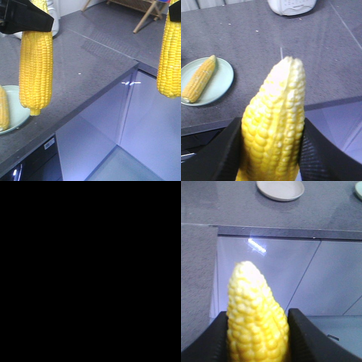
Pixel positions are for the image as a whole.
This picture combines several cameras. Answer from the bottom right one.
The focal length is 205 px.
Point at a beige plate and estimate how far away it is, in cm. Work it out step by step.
Pixel: (280, 189)
Endpoints: (260, 191), (304, 191)
Size in pixels = 304 − 260 = 44 px
Actual size ≈ 18.6 cm
Depth = focal length × actual size ÷ size in pixels = 205 × 18.6 ÷ 44 = 86.7 cm
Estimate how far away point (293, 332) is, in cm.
10.3
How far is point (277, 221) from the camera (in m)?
0.77
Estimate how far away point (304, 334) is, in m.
0.09
